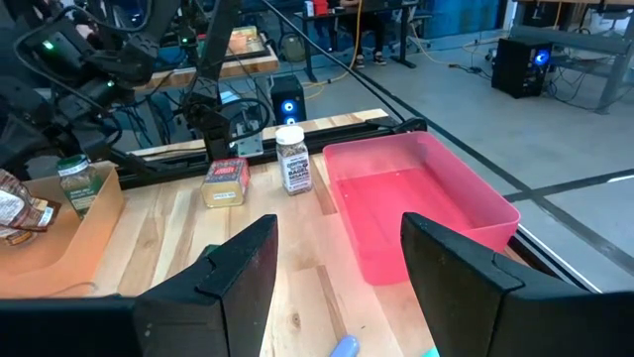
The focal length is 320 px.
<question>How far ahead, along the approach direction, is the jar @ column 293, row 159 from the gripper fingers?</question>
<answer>16.0 in.</answer>
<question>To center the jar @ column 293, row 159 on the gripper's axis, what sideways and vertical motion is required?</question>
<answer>2.0 in left / 3.8 in down.</answer>
